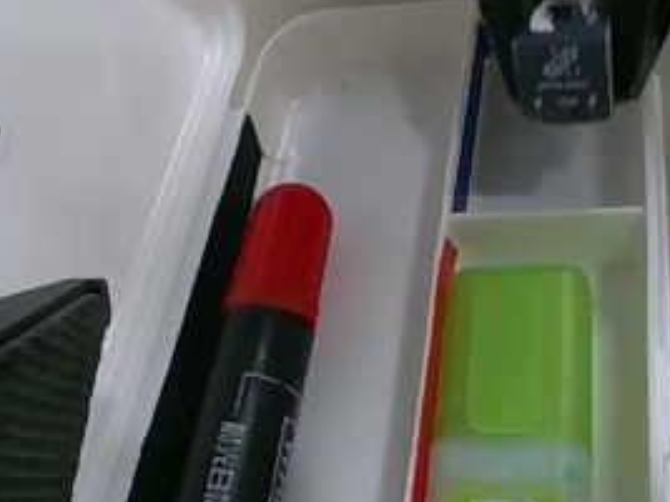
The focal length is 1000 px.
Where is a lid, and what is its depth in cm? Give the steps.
Location: (518, 337)
Opposite edges: (442, 356), (590, 356)
Span in the image = 590 - 442 = 148 px
Actual span ≈ 2.5 cm
Depth = focal length × actual span / span in the image = 1000 × 2.5 / 148 = 16.9 cm
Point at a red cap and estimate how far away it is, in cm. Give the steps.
Location: (277, 267)
Opposite edges: (243, 241), (324, 258)
Span in the image = √((324 - 243)² + (258 - 241)²) = 83 px
Actual span ≈ 1.5 cm
Depth = focal length × actual span / span in the image = 1000 × 1.5 / 83 = 18.1 cm
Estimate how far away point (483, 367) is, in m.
0.17
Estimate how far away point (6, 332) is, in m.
0.08
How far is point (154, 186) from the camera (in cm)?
17.6
